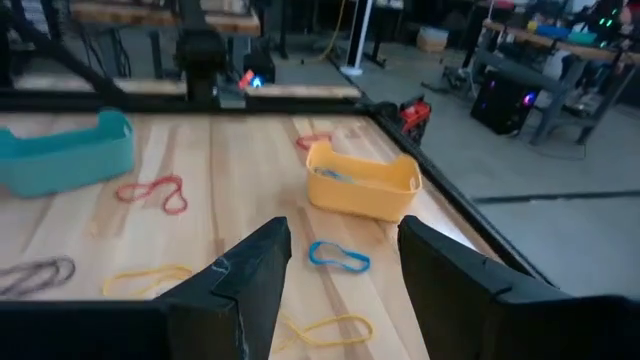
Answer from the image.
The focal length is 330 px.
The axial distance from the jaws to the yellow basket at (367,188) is 28.2 centimeters.
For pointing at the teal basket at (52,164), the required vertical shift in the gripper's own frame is down.
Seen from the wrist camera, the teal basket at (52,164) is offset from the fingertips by 32.8 centimeters left.
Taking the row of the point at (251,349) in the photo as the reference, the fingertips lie above it.
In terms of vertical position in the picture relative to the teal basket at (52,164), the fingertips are further down.
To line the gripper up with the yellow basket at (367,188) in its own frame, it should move 5.0 centimeters right and 10.1 centimeters down.
